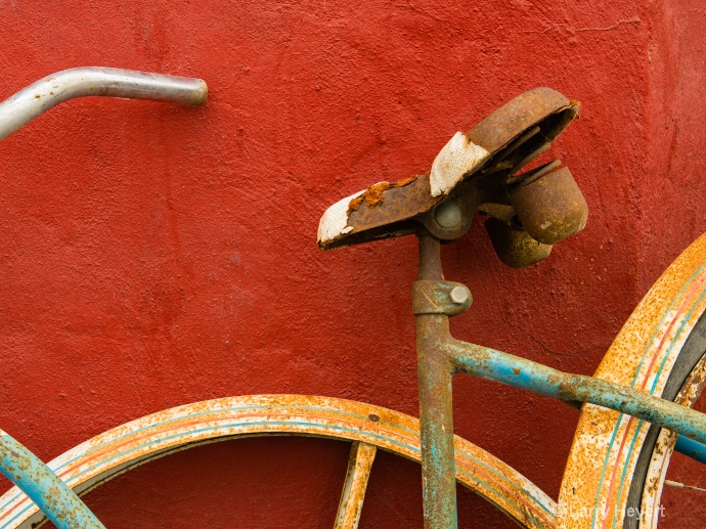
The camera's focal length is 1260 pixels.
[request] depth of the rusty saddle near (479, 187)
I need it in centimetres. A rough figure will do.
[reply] 111
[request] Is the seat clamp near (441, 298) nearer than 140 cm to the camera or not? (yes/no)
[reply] yes
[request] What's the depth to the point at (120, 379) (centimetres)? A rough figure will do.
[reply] 124
